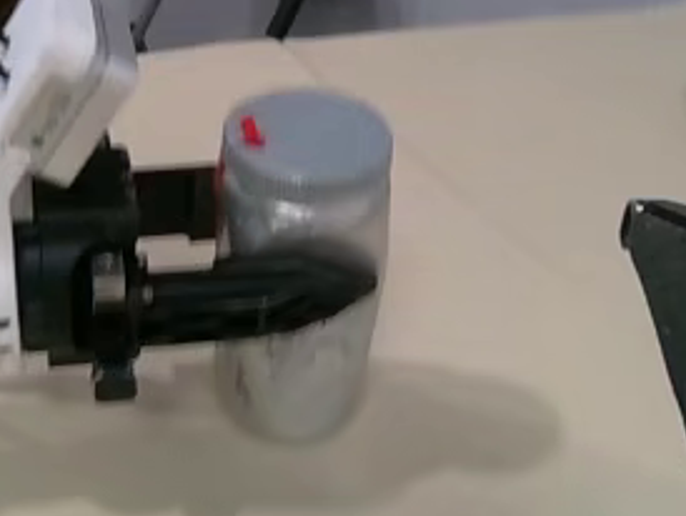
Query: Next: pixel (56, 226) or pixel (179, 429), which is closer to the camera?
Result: pixel (56, 226)
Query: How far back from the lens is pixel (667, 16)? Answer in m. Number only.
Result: 0.840
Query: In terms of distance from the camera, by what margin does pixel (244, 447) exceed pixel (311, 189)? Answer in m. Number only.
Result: 0.054
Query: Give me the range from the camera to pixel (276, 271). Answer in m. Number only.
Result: 0.298
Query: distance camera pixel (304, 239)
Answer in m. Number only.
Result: 0.300
